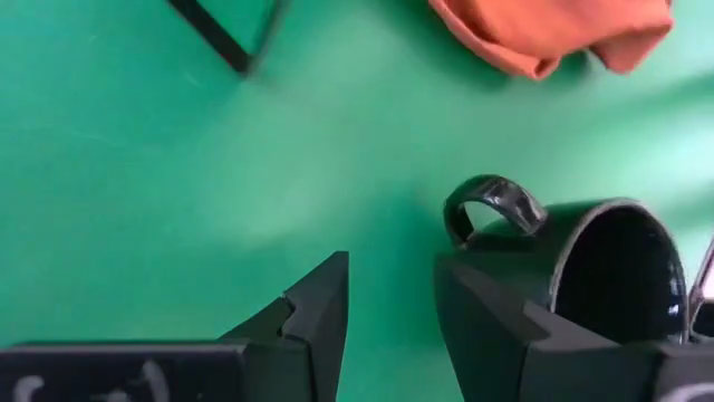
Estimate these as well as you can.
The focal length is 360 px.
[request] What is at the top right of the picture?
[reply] It is a folded or crumpled orange cloth.
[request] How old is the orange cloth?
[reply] Can't tell from the photo.
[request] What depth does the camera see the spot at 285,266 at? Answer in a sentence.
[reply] The spot at 285,266 sits 18.9 cm from the camera.
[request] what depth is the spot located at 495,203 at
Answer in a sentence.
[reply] The camera is separated from the spot located at 495,203 by 17.0 cm.
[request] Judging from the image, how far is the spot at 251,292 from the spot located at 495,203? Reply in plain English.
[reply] Straight-line distance, the spot at 251,292 to the spot located at 495,203: 12.7 cm.
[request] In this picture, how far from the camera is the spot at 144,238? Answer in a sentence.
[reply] Looking through the camera, the spot at 144,238 is about 16.0 cm away.
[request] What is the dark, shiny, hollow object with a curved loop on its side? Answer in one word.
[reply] Mug
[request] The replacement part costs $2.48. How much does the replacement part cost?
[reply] The replacement part costs $2.48.
